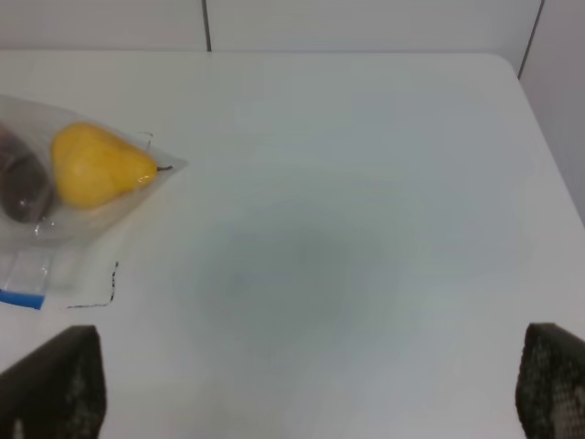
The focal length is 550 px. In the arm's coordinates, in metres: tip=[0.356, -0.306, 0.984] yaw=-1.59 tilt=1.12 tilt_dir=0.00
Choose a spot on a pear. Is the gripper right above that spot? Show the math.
Pear: pixel (96, 164)
Spot straight below the gripper: below the picture
Error right in the picture: about -0.185 m
Error up in the picture: about 0.313 m
Picture right, in the arm's axes = (cos(yaw), sin(yaw)) = (cos(-1.59), sin(-1.59)) = (-0.019, -1.000)
Picture up, in the arm's axes = (-sin(yaw), cos(yaw)) = (1.000, -0.019)
Move = error right * picture right + error up * picture up = -0.185 * (-0.019, -1.000) + 0.313 * (1.000, -0.019) = (0.317, 0.179) m
Goal = tip + move = (0.356, -0.306) + (0.317, 0.179) = (0.673, -0.127) m
Length of the move = sqrt(0.317^2 + 0.179^2) = 0.364 m
Lined up (within 0.02 m)? 0.364 >= 0.02, so no
